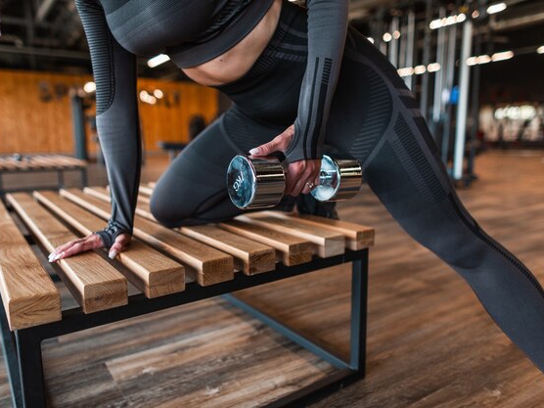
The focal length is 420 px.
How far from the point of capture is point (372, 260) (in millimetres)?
2209

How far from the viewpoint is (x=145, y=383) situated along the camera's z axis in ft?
3.73

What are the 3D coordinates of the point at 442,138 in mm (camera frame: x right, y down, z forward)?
(2255, -867, 5654)

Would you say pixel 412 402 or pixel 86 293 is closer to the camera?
pixel 86 293

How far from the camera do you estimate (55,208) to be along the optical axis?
149 cm

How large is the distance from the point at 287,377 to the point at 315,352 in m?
0.16

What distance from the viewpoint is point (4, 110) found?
1249cm

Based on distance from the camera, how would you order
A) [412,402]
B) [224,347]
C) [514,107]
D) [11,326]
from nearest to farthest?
1. [11,326]
2. [412,402]
3. [224,347]
4. [514,107]

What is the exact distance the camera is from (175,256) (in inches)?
36.8

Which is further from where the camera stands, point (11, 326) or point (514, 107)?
point (514, 107)

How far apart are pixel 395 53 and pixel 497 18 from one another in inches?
227

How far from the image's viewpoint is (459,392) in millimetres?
1103

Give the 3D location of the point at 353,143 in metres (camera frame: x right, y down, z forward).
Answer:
(0.19, -0.14, 0.99)

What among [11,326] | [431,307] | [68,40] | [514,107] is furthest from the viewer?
[514,107]

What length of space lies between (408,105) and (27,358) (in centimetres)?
89

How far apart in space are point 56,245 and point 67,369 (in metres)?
0.44

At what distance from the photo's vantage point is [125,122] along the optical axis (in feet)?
3.43

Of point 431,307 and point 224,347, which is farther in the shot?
point 431,307

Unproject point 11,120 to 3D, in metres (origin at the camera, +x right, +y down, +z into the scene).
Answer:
(-7.89, -2.52, 12.61)

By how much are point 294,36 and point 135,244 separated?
60 centimetres

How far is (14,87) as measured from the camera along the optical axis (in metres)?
12.5

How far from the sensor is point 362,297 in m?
1.12

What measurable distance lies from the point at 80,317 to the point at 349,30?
84 cm
